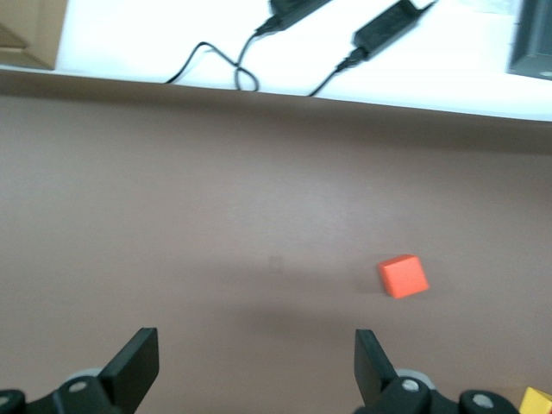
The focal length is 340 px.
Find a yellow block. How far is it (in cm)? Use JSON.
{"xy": [537, 401], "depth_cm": 47.8}
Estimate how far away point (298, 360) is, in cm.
52.8
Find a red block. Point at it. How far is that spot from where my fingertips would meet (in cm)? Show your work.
Where the fingertips would meet: pixel (257, 337), depth ≈ 16.4 cm
Red block: pixel (403, 276), depth ≈ 47.9 cm
Forward = object depth − fingertip depth = 47.9 − 16.4 = 31.5 cm
Right of the fingertips ≈ 18.9 cm
Down from the fingertips ≈ 3.2 cm
Total distance = √(forward² + right² + down²) = √(31.5² + 18.9² + 3.2²) = 36.9 cm
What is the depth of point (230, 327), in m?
0.54
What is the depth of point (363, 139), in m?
0.54
